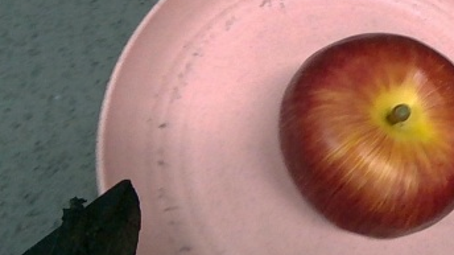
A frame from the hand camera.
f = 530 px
Q: side-to-side offset of the apple from fingertips
A: Right 0.015m.
Q: How far in front of the tool tip does the apple sit along the tool axis, ignoring sideways offset?
A: 0.080m.
